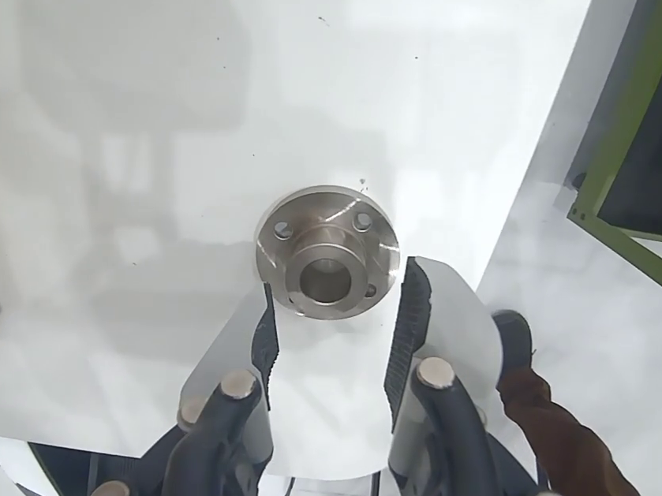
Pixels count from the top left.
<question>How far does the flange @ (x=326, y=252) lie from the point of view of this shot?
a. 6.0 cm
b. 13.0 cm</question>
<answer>b. 13.0 cm</answer>
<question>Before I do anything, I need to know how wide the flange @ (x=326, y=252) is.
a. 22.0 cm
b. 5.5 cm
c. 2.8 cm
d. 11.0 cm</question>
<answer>b. 5.5 cm</answer>
